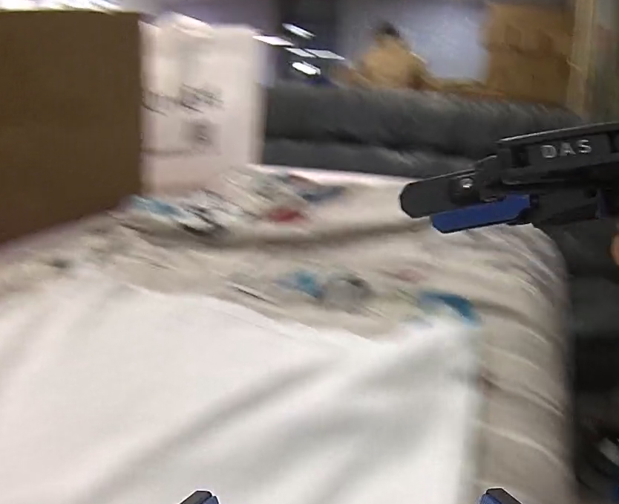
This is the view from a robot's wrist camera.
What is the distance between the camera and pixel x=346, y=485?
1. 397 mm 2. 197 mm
2.
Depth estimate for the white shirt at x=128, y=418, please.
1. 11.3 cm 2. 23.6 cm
2.
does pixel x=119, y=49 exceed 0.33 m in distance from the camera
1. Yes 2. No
1.
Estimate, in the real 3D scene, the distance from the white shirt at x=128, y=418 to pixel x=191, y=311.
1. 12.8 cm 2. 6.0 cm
1.
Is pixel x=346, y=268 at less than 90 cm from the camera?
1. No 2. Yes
2.
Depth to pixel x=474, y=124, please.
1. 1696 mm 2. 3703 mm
1.
